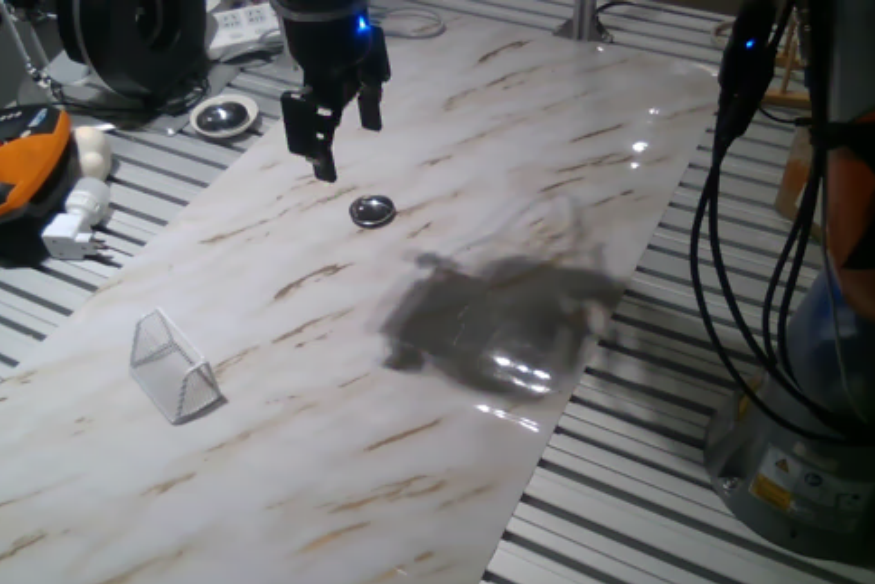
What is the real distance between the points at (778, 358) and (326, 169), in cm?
44.8
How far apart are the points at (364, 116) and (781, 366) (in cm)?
47.5
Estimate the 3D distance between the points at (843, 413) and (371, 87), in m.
0.519
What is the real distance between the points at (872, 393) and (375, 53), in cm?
54.5
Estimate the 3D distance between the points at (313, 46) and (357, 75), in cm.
6.7
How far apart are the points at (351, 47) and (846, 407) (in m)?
0.514
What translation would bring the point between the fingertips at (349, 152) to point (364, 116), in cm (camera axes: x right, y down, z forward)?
1.3, -4.0, 1.4
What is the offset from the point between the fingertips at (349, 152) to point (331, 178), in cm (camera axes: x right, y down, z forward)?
-1.3, 3.2, -3.3
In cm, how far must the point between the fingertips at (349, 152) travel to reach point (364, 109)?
4.9
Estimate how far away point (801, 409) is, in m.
0.689
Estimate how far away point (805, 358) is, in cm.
68.6
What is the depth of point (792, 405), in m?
0.696
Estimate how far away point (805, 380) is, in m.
0.683
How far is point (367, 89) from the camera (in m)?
0.815
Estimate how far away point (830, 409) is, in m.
0.672
